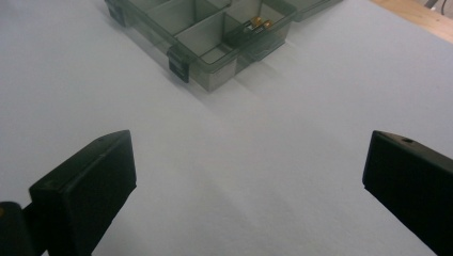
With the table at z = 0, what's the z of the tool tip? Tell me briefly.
The tips are 8.8 centimeters up.

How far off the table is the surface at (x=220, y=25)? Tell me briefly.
It's 2.8 centimeters up.

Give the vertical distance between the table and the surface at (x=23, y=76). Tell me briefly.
It's 0.0 centimeters up.

